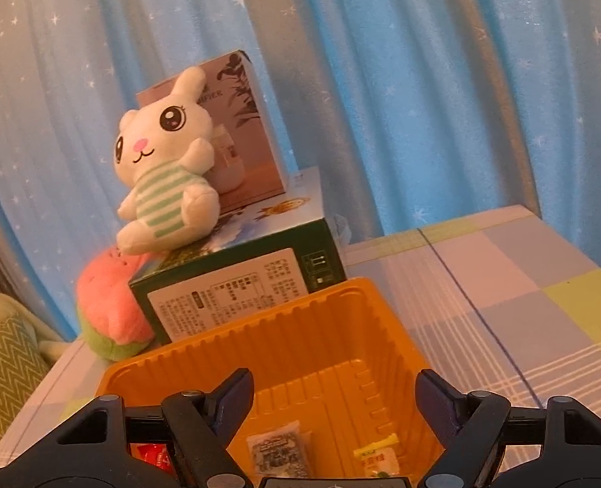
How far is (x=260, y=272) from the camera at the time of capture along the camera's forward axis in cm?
33.2

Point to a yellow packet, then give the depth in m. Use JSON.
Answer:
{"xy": [376, 457], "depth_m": 0.210}

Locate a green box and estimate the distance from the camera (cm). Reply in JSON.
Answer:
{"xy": [235, 285], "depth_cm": 33.8}

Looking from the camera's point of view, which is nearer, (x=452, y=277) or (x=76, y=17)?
(x=452, y=277)

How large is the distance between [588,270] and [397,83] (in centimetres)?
42.6

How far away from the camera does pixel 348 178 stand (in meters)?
0.57

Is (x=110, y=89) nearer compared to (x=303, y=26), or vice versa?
(x=303, y=26)

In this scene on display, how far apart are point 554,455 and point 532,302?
313mm

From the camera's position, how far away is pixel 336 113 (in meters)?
0.53

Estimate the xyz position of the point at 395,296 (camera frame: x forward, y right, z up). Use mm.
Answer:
(403, 106, -58)

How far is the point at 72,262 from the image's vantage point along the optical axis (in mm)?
1037

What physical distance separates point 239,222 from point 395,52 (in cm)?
41.0

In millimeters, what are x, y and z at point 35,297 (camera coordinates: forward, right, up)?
(1151, -1018, -166)

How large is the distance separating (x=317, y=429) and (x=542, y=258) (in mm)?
312

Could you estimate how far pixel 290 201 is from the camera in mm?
398

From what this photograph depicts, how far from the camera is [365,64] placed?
0.56 meters

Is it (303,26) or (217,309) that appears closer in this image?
(217,309)

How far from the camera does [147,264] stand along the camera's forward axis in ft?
1.22

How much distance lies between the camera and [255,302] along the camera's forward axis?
13.45 inches

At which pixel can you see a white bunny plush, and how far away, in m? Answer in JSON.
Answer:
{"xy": [166, 166], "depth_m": 0.345}

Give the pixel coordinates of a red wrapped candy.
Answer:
(153, 455)

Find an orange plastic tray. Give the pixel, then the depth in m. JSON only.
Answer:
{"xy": [256, 328], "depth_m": 0.321}

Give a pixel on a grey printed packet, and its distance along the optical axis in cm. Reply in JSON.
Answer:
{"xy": [279, 452], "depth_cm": 22.9}
